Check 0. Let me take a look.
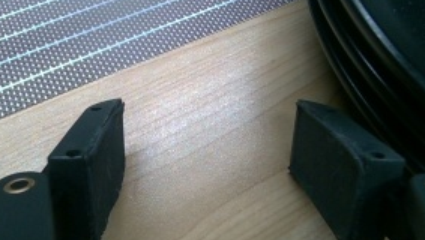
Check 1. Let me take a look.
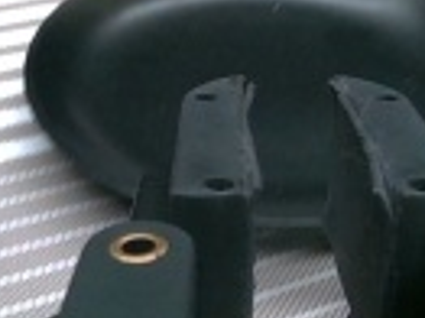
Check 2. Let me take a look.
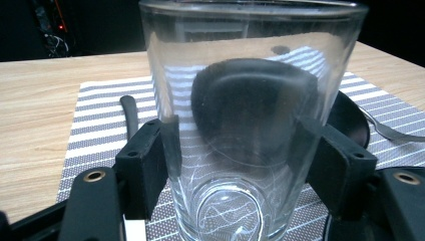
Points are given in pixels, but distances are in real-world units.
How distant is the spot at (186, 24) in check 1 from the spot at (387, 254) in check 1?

11.5 in

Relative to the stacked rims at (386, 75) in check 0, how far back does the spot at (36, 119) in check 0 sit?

1.0 in

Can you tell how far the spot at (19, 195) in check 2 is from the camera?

6.9 in

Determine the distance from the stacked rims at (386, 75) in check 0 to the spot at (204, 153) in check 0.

2.2 in

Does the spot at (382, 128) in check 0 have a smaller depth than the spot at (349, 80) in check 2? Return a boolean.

True

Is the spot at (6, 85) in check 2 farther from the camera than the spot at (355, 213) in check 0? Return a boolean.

True

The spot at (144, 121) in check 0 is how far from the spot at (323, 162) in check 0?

2.3 in

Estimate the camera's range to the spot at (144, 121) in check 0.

4.4 in

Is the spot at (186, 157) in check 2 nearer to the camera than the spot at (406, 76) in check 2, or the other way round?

The spot at (186, 157) in check 2

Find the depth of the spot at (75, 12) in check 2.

59.5 in

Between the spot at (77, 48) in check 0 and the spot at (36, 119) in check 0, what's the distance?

1.3 in

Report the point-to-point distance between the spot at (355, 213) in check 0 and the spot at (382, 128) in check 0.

0.8 in

